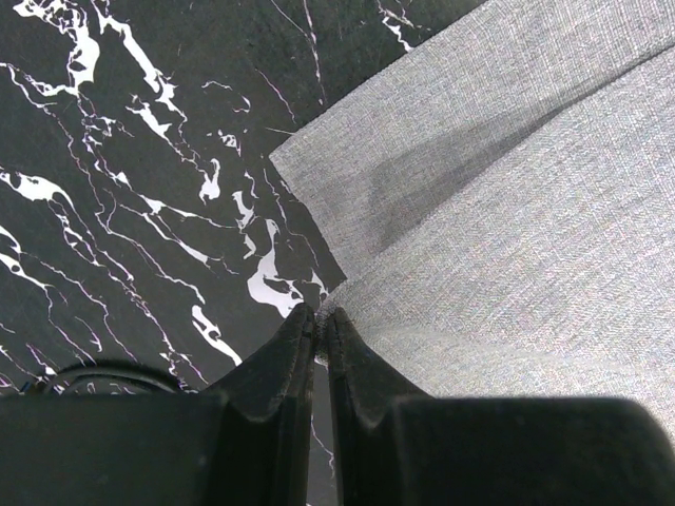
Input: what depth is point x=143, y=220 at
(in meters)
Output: Roughly 0.232 m
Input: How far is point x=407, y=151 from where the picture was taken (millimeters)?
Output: Roughly 187 mm
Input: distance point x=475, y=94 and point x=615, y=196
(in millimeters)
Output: Roughly 66 mm
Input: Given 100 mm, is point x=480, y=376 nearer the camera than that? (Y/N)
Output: N
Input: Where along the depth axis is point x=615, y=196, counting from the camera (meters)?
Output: Roughly 0.174 m
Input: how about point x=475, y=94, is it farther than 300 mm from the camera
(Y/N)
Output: N
